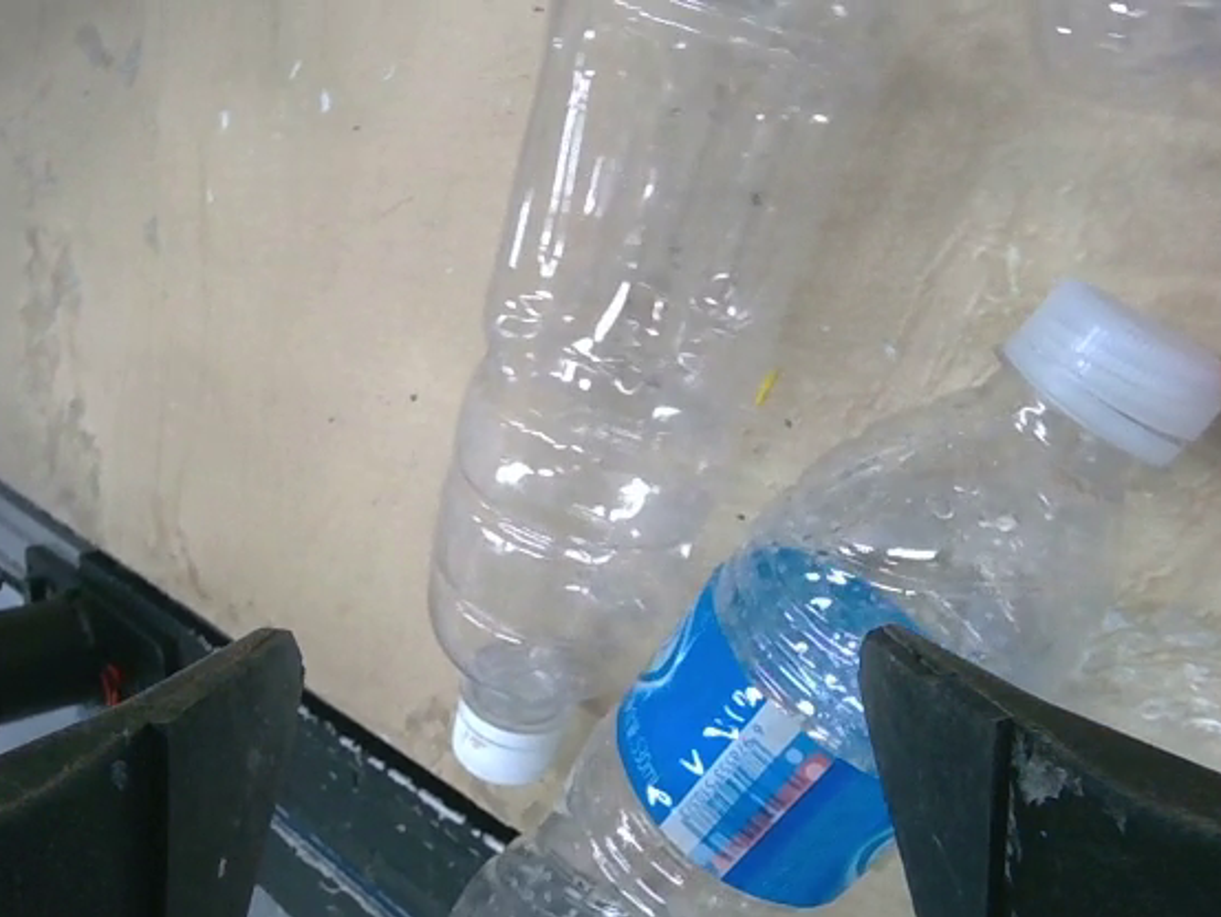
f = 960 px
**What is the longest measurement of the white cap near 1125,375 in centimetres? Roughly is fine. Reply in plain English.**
It's about 3 centimetres long.

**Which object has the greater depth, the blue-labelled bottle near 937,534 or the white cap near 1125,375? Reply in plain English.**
The blue-labelled bottle lies farther out.

